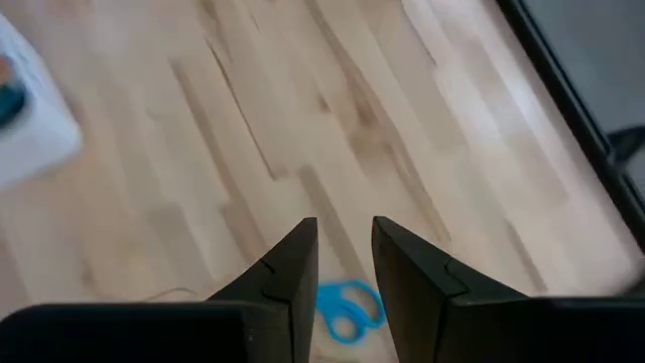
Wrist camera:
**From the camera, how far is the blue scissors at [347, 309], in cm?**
Its depth is about 32 centimetres.

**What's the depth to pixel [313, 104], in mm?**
Depth: 357 millimetres.

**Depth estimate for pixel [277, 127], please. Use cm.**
34 centimetres from the camera.

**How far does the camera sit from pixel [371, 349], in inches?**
Depth: 13 inches.

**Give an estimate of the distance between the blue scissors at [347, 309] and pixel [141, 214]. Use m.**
Roughly 0.21 metres.

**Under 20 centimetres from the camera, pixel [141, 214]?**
No

